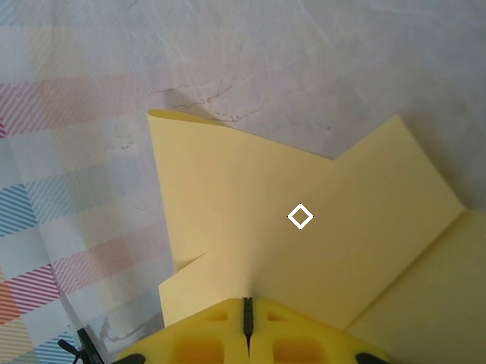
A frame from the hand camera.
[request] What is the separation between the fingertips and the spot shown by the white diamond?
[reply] About 0.040 meters.
